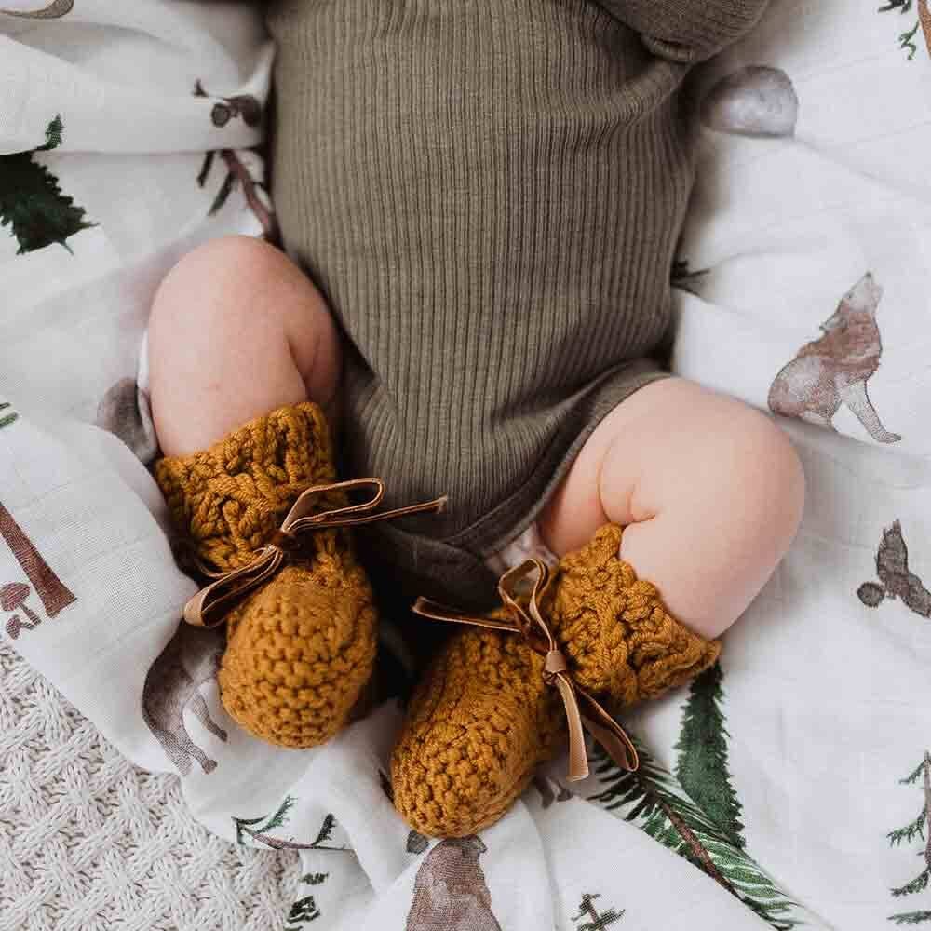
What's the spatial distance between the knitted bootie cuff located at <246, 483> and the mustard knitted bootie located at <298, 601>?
They're about 5.0 centimetres apart.
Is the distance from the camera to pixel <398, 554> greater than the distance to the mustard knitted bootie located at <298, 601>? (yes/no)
Yes
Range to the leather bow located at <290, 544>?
Approximately 52.3 centimetres.
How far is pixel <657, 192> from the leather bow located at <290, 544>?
About 19.6 centimetres, straight-line.
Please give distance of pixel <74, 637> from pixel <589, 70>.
Roughly 27.4 centimetres in a straight line.
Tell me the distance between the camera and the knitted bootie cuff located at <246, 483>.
Approximately 52.0 centimetres.
